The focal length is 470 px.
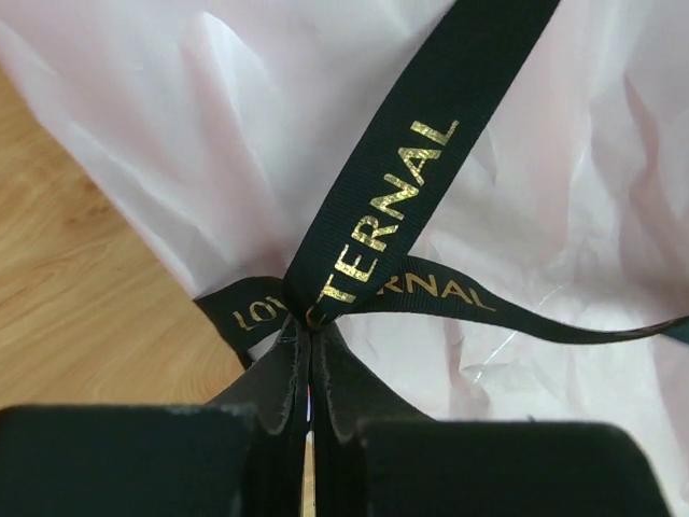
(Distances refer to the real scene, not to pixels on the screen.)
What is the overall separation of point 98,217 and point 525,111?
0.179m

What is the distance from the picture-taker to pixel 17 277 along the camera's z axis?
206 mm

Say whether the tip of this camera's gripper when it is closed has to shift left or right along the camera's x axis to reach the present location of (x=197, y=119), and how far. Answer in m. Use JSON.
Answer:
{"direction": "left", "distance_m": 0.034}

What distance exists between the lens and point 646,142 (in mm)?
158

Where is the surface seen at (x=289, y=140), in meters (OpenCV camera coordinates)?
(-0.018, -0.037, 0.145)

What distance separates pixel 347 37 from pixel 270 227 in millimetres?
65

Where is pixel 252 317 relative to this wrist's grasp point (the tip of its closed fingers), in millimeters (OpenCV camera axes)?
(-20, 1, 7)

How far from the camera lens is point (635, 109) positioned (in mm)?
154

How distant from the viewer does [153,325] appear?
220mm

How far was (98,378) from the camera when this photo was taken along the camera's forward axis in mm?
224

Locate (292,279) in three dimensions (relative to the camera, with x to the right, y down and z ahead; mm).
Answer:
(-15, 6, 129)

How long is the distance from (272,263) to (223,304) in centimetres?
2.3

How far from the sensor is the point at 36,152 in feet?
0.626

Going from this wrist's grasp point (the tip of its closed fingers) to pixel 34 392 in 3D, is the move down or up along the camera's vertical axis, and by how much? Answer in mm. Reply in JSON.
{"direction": "down", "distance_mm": 49}

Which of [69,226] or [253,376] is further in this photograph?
[69,226]

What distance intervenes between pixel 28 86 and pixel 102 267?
0.303 ft

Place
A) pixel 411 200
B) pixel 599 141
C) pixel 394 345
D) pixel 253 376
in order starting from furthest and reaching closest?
pixel 394 345 > pixel 599 141 > pixel 411 200 > pixel 253 376

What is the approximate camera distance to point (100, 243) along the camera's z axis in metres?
0.206

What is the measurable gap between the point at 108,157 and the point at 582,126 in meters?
0.159

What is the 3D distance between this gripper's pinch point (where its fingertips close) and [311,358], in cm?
4.7

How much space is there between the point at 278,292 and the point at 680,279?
0.471ft

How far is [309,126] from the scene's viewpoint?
144 millimetres

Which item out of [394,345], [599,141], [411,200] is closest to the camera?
[411,200]

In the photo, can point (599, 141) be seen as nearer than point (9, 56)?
No

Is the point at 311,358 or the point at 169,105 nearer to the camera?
the point at 311,358

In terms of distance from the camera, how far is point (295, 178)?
5.97 inches

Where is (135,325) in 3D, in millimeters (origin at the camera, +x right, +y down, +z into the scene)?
(-102, 33, 219)
